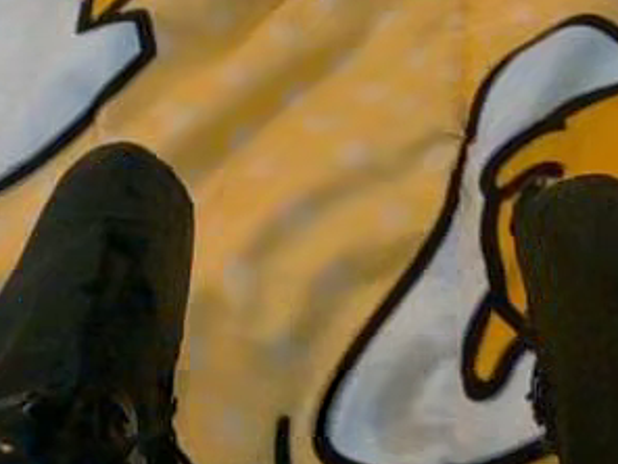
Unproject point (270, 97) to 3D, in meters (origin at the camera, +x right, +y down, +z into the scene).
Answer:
(-0.014, -0.048, 0.303)

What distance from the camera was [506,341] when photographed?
0.874ft

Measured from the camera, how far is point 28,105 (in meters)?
0.307

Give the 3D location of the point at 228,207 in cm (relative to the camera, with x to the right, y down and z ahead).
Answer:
(-2.7, -0.8, 28.0)

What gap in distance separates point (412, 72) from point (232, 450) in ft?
0.480

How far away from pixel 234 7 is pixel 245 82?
0.042 meters

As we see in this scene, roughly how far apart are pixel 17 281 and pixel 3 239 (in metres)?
0.225

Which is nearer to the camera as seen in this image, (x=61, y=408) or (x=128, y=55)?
(x=61, y=408)

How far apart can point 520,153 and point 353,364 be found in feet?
0.298

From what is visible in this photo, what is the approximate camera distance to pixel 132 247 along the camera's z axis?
7.9cm

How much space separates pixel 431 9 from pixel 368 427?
0.550 feet

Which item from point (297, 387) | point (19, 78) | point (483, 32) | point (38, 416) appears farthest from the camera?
point (19, 78)

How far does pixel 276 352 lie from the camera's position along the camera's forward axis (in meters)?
0.264

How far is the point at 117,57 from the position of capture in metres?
0.306

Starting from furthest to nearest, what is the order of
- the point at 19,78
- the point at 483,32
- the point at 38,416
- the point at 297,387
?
the point at 19,78
the point at 483,32
the point at 297,387
the point at 38,416

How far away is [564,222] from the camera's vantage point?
0.314 ft

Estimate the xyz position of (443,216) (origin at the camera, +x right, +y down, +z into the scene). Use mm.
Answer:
(44, -5, 280)

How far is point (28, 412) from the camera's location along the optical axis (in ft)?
0.200

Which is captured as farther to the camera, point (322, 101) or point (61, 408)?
point (322, 101)

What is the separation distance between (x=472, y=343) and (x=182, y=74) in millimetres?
140

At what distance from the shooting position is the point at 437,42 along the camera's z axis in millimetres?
323

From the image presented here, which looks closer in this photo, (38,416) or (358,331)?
(38,416)

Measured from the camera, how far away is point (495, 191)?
11.11 inches
